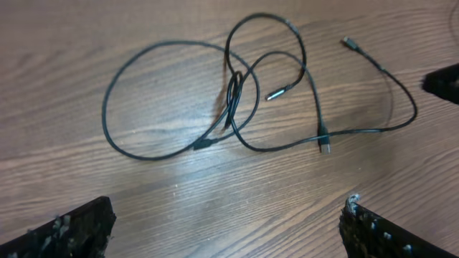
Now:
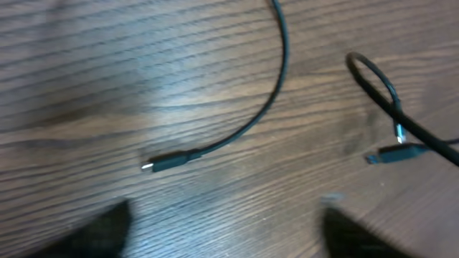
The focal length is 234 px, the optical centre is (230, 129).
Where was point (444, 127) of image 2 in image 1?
[406, 129]
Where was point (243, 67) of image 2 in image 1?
[247, 95]
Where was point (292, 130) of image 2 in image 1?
[281, 128]
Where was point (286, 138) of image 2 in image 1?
[277, 133]
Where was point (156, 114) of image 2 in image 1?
[205, 119]
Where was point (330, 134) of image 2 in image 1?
[307, 131]
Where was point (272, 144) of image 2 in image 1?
[269, 136]
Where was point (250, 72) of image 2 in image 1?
[251, 98]
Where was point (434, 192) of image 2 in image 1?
[414, 180]
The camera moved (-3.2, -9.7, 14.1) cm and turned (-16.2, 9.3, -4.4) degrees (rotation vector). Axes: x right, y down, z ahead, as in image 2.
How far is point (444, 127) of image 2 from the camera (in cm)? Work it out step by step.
Match in image 1: (406, 129)
Lens distortion: small
With the camera's turn undone = (406, 129) rotated by (16.2, -9.3, 4.4) degrees = (359, 76)
Shift in x = 359 - 444 = -85 px
Pixels from centre = 359 - 230 = 129 px
Depth = (focal length · move right - pixels from centre · move ahead) / shift = (234 · (-3.2) - 129 · 14.1) / (-85) = (-748.8 - 1818.9) / (-85) = -2567.7 / (-85) = 30.2 cm
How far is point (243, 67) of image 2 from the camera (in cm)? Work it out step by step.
Match in image 1: (247, 95)
Lens distortion: small
With the camera's turn undone = (247, 95) rotated by (16.2, -9.3, 4.4) degrees = (214, 22)
Shift in y = 22 - 67 = -45 px
Pixels from centre = 22 - 129 = -107 px
Depth = (focal length · move down - pixels from centre · move ahead) / shift = (234 · (-9.7) - (-107) · 14.1) / (-45) = (-2269.8 - (-1508.7)) / (-45) = -761.1 / (-45) = 16.9 cm
